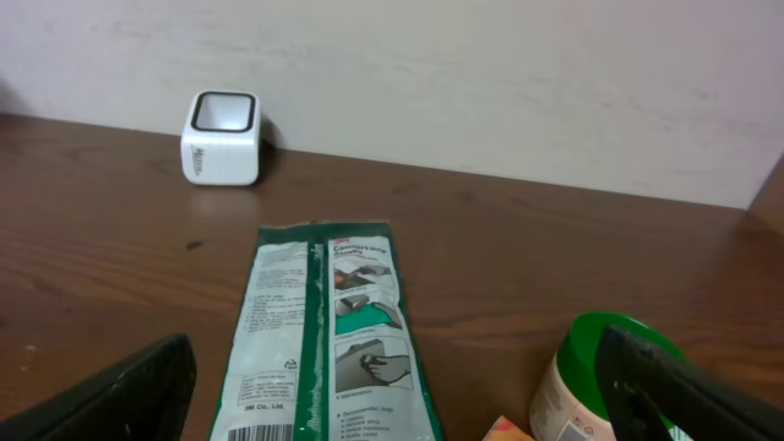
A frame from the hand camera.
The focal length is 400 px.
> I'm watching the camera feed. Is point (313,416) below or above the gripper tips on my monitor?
In the image, point (313,416) is below the gripper tips.
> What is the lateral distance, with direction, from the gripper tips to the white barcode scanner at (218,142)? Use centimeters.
The left/right displacement of the white barcode scanner at (218,142) relative to the tool tip is 20 centimeters left.
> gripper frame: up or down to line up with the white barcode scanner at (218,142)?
In the tool frame, the vertical direction toward the white barcode scanner at (218,142) is down.
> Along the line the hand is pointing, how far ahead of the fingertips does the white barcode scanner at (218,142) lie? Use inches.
The forward distance from the fingertips along the tool axis to the white barcode scanner at (218,142) is 16 inches.
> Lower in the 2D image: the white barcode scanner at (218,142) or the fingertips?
In the 2D image, the fingertips appear lower than the white barcode scanner at (218,142).
